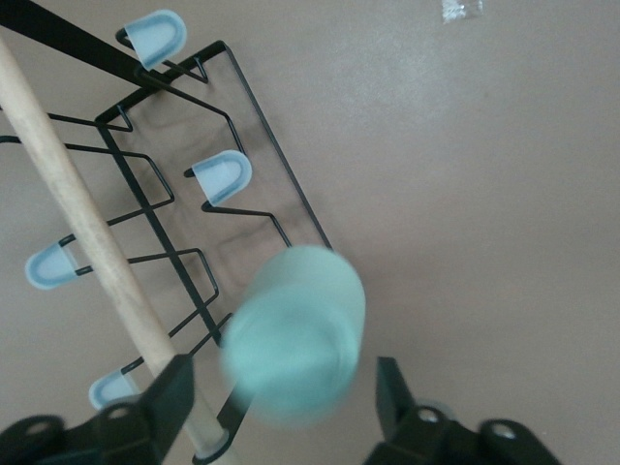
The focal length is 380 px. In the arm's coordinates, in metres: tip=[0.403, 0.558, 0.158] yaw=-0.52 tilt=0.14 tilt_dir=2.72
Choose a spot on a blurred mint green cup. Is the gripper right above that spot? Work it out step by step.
Blurred mint green cup: pixel (295, 335)
Spot straight below the gripper: (287, 370)
Offset right in the picture ≈ 0.003 m
Offset up in the picture ≈ 0.015 m
Picture right, in the arm's axes = (cos(yaw), sin(yaw)) = (cos(-0.52), sin(-0.52)) = (0.868, -0.497)
Picture up, in the arm's axes = (-sin(yaw), cos(yaw)) = (0.497, 0.868)
Move = offset right × picture right + offset up × picture up = 0.003 × (0.868, -0.497) + 0.015 × (0.497, 0.868) = (0.010, 0.012) m
Target = tip + move = (0.403, 0.558) + (0.010, 0.012) = (0.413, 0.570) m
Distance to move = √(0.010² + 0.012²) = 0.016 m
Lined up (within 0.02 m)? 0.016 < 0.02, so yes
